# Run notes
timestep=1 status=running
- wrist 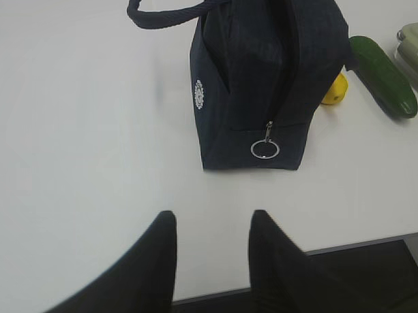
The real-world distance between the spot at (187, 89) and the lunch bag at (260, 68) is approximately 22 centimeters.
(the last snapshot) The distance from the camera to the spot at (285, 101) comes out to 32 centimeters.
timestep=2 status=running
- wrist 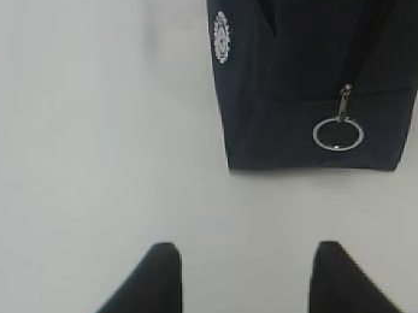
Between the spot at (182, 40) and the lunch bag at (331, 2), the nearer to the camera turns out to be the lunch bag at (331, 2).
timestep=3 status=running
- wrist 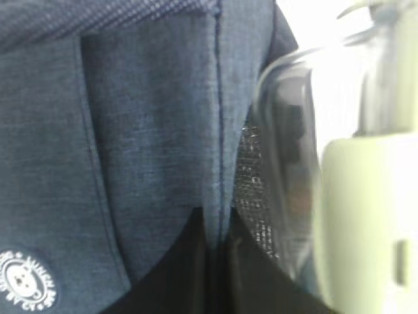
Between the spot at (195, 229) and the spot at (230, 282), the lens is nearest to the spot at (230, 282).
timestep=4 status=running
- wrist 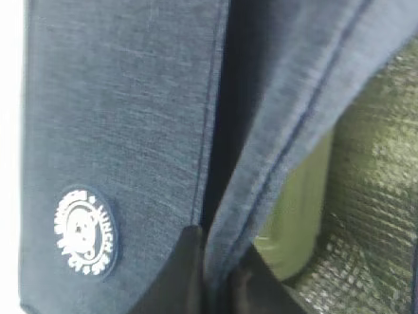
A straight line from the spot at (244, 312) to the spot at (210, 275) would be 2 centimeters long.
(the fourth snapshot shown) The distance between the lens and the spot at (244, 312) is 8 centimeters.
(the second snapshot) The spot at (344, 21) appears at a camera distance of 30 centimeters.
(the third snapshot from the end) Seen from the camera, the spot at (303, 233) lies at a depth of 40 centimeters.
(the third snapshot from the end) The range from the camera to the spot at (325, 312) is 10 centimeters.
